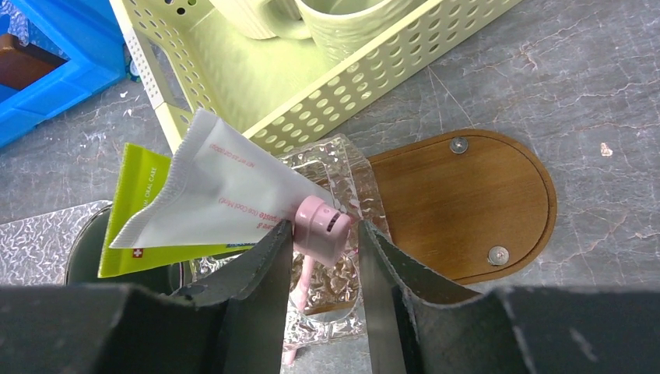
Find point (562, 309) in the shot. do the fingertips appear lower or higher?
higher

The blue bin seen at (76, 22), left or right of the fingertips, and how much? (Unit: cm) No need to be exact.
left 24

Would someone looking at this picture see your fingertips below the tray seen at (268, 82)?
yes

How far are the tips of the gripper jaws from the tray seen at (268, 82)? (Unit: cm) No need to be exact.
21

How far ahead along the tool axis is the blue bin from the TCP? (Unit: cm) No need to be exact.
25

